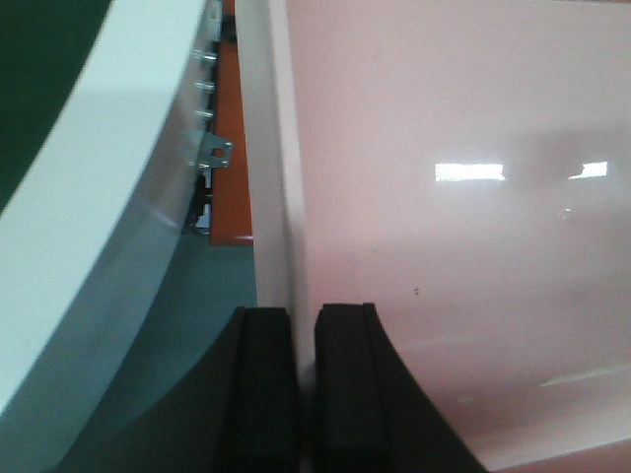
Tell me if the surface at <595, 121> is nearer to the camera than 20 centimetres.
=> no
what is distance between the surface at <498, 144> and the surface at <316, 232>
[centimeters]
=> 11
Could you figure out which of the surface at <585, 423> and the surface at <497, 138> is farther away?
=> surface at <497, 138>
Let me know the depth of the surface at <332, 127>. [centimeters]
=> 26
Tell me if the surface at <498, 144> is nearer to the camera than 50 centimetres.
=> yes
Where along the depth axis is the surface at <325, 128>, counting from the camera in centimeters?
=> 24
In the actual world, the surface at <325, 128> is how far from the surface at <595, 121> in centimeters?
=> 15
